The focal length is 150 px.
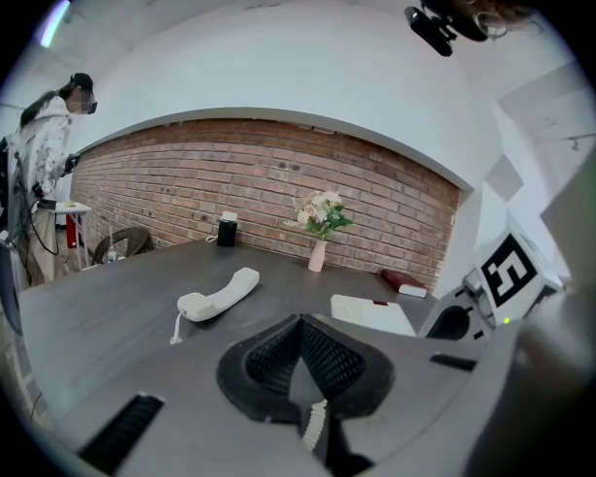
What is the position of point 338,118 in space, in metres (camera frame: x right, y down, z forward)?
(0.179, -0.529, 0.529)

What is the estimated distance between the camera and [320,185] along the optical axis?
70.7 centimetres

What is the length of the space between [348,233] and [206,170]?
86.5 cm

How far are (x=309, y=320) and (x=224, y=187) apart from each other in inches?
32.55

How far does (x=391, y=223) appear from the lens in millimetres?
714

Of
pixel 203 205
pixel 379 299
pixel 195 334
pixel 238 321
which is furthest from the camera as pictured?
pixel 203 205

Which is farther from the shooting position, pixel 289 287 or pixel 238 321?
pixel 289 287

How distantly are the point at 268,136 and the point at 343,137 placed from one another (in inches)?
15.53

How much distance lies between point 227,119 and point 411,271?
142.1 centimetres

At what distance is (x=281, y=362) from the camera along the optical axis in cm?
7.6

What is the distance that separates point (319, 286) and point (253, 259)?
0.280 metres

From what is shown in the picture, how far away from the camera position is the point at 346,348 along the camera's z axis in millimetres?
60

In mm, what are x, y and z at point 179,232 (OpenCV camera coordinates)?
(-739, -41, 769)

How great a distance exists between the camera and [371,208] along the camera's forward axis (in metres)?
0.710

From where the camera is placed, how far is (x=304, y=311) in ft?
1.026

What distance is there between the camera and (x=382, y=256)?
0.737 m

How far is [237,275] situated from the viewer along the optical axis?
318 millimetres

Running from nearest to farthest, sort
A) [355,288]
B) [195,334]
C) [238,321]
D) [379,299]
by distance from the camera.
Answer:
[195,334]
[238,321]
[379,299]
[355,288]

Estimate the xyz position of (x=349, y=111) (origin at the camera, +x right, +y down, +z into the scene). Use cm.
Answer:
(23.2, -57.2, 52.0)

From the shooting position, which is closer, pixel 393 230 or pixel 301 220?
pixel 301 220

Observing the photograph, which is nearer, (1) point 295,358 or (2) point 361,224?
(1) point 295,358

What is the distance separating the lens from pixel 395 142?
54.4 cm

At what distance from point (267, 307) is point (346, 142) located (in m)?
0.820
